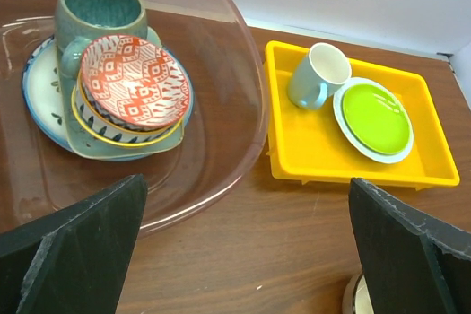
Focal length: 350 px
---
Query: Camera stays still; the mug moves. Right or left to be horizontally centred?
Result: left
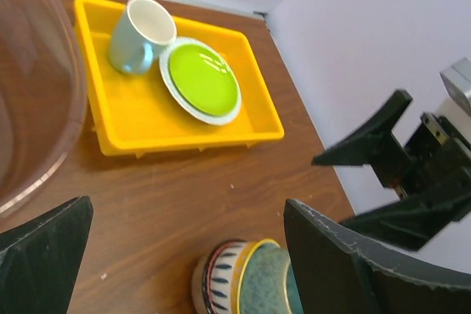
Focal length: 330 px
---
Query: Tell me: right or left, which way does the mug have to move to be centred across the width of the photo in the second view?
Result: right
